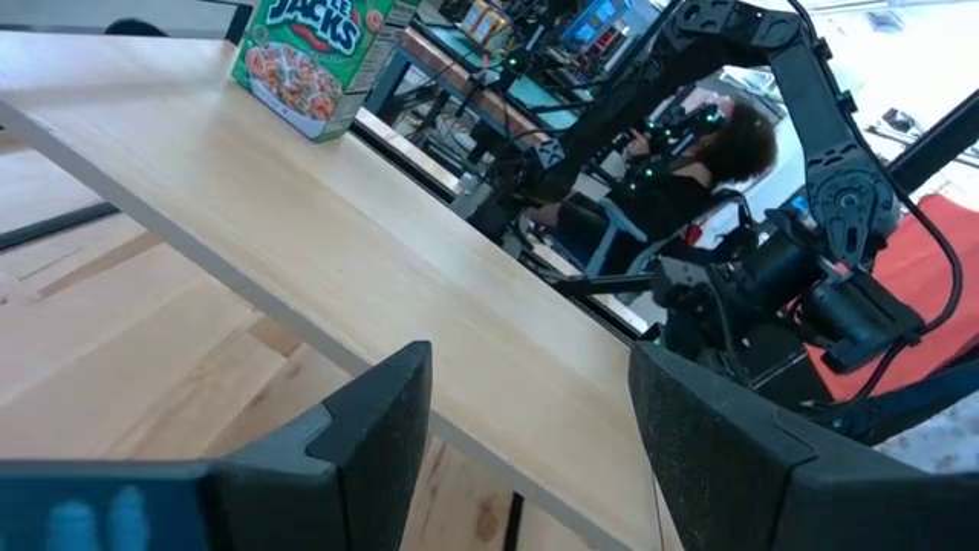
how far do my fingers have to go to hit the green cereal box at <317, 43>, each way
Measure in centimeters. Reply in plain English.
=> To land the fingertips on the green cereal box at <317, 43>, translate the gripper 12.1 cm to the left, 8.9 cm up and 24.2 cm forward.
